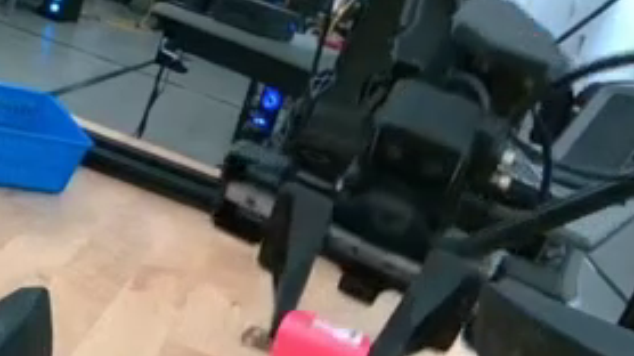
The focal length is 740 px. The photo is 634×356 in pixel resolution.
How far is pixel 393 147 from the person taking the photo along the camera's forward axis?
0.38 meters

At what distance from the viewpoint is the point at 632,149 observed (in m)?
1.75

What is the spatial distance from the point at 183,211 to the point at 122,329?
0.27 metres

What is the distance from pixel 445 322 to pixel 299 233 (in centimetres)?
8.2

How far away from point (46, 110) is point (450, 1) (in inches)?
16.33

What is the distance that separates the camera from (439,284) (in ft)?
1.18

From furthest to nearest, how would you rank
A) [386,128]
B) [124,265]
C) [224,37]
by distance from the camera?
[224,37], [124,265], [386,128]

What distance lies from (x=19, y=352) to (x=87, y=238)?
522 millimetres

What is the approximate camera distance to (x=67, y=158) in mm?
641

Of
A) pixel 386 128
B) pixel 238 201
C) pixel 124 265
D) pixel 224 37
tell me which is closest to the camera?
pixel 386 128

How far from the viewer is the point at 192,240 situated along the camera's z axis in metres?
0.66

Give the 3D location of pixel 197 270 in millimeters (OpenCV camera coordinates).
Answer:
(-100, 77, 606)

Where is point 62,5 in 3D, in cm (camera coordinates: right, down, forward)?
(-164.3, -111.9, 459.5)

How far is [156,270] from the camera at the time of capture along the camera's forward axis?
1.895 feet

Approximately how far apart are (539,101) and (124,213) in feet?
1.31

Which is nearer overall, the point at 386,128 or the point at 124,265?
the point at 386,128

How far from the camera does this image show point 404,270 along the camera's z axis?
39.0 centimetres

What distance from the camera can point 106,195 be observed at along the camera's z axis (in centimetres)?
69.7

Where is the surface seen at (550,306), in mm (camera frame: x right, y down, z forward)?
(29, 16, 100)

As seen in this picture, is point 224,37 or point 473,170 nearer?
point 473,170

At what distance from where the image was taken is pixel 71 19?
482.6 cm

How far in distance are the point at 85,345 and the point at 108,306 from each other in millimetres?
56
